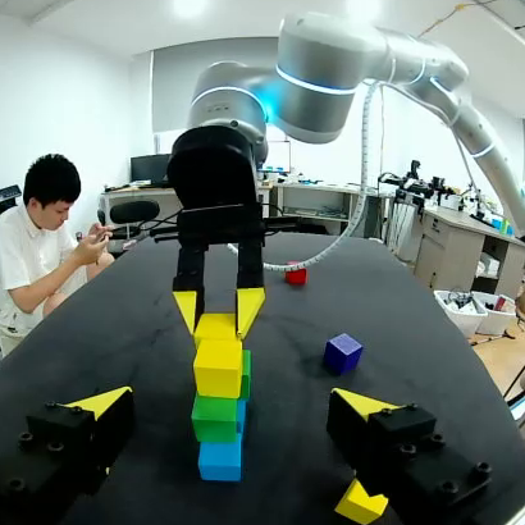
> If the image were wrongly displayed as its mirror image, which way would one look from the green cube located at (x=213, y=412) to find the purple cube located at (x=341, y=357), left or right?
left
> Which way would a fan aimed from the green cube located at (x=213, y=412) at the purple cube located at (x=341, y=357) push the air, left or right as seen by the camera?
right
